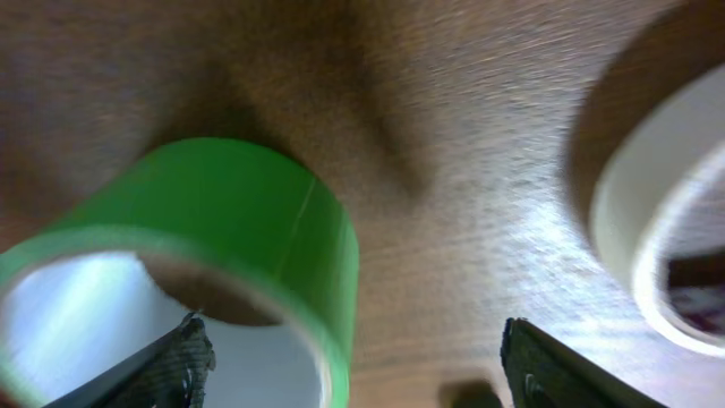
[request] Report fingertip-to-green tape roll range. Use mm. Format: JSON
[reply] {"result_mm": 49}
